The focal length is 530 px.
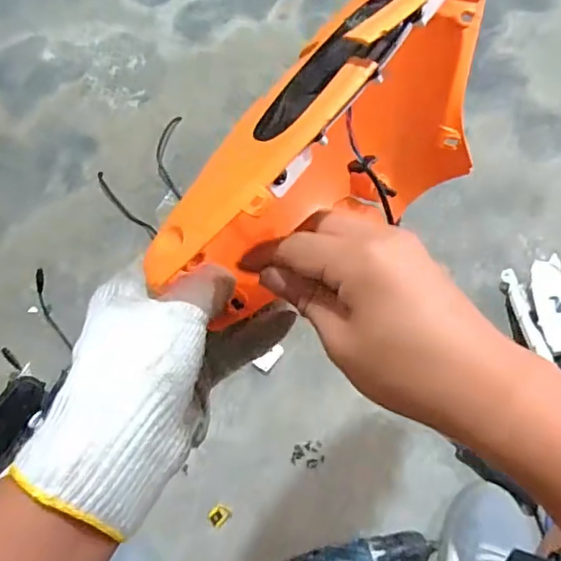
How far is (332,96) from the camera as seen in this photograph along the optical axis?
25.1 centimetres

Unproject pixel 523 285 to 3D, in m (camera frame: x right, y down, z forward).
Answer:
(0.360, 0.003, 0.805)

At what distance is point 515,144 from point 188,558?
813mm

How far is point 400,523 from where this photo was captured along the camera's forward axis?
721 mm

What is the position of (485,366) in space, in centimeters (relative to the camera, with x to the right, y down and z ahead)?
(8.7, 3.5, 23.7)

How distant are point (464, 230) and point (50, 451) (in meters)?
0.75

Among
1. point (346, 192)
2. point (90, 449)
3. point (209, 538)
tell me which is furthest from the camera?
point (209, 538)

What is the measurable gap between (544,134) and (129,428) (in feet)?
3.07

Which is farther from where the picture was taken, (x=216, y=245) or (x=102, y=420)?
(x=216, y=245)

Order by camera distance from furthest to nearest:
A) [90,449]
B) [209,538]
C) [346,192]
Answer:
[209,538]
[346,192]
[90,449]

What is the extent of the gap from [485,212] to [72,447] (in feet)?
2.58

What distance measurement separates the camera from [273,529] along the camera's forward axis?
0.73 m

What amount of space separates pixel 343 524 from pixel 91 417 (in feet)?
1.86

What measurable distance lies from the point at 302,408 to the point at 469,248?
0.36 metres

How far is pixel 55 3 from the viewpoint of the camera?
3.596 feet

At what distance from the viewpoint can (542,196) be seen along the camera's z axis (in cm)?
88.5

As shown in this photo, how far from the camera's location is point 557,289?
2.563 ft

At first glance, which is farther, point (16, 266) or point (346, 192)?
point (16, 266)

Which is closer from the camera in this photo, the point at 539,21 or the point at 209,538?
the point at 209,538

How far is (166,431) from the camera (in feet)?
0.84

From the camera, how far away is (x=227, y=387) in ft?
2.50

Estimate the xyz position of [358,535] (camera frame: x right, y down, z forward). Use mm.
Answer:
(96, 311, 716)

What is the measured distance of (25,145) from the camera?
946 millimetres
